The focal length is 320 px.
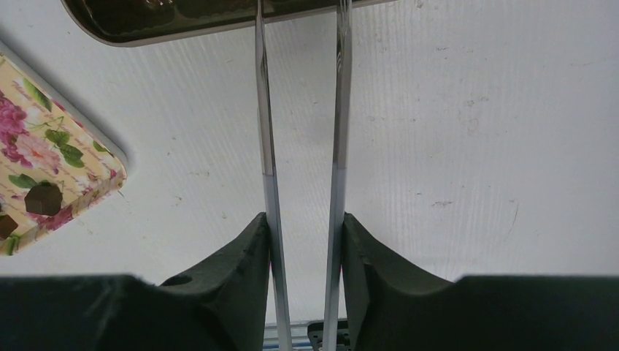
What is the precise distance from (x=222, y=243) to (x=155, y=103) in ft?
0.496

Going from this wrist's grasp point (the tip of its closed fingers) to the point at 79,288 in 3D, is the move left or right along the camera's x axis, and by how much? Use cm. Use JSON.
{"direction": "left", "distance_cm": 2.3}

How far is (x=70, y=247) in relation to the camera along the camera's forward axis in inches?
13.10

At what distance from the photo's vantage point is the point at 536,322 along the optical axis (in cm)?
3.1

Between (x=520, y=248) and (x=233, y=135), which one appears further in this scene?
(x=520, y=248)

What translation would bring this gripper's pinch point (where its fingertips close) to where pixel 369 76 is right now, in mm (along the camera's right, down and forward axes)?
(42, -87, 66)

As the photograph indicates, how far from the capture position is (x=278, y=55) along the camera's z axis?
21.0 cm

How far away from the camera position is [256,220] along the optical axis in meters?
0.126

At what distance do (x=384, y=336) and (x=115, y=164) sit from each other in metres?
0.273

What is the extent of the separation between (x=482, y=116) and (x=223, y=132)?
0.194 metres

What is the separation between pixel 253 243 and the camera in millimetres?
100

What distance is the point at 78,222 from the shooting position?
31.1 cm

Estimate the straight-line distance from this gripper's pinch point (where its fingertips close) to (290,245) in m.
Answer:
0.175

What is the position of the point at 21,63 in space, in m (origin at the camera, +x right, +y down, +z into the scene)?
(-0.197, -0.078, 0.213)

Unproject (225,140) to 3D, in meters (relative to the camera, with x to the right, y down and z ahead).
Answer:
(-0.067, -0.030, 0.249)

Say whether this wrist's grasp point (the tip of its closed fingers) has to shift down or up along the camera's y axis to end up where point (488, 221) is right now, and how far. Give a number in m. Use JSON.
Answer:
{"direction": "down", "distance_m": 0.022}

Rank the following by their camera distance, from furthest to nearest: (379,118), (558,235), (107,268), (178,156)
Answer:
(107,268) > (558,235) > (178,156) > (379,118)

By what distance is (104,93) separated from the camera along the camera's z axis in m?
0.230

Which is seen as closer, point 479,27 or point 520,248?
point 479,27

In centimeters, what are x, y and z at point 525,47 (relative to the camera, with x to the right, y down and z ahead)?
(13.8, -8.4, 20.1)

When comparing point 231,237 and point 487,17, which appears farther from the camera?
point 231,237

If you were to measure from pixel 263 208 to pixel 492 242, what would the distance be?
222 mm

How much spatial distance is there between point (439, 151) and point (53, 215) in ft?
1.109

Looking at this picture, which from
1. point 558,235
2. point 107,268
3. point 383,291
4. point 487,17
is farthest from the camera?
point 107,268

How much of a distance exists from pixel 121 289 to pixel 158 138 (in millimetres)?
243

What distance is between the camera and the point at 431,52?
20.5 centimetres

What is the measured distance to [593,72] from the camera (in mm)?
208
